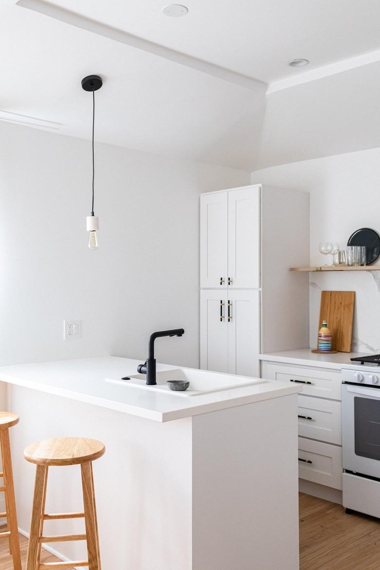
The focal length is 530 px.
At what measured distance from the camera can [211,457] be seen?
2061mm

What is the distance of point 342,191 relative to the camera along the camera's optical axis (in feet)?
13.0

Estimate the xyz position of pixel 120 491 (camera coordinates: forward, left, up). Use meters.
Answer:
(2.33, 0.31, -0.91)

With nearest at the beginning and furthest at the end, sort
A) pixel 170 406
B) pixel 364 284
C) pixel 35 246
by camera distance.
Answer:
pixel 170 406 → pixel 35 246 → pixel 364 284

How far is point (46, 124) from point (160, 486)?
2.21 m

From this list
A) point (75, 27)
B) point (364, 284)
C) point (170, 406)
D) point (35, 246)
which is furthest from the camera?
point (364, 284)

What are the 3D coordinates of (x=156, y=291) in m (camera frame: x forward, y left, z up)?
(3.91, 0.25, -0.04)

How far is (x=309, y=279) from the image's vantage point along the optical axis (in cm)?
421

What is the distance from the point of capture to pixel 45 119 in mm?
3170

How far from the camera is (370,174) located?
3785 millimetres

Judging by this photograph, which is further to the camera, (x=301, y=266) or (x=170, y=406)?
(x=301, y=266)

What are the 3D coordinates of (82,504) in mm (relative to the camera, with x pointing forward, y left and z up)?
(2570, 523, -1066)

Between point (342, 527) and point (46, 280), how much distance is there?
2.28m

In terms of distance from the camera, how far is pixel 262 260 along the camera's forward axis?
380cm

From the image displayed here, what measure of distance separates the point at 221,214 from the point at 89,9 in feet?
6.34

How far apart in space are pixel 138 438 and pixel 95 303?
4.73 ft

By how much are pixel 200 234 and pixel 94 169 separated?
1051 mm

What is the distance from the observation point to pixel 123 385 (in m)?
2.49

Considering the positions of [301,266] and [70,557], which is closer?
[70,557]

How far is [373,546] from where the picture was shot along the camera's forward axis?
2828mm

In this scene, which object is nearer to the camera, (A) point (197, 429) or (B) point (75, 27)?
(A) point (197, 429)

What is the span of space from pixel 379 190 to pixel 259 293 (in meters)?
1.11

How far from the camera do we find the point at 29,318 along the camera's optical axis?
10.5 ft
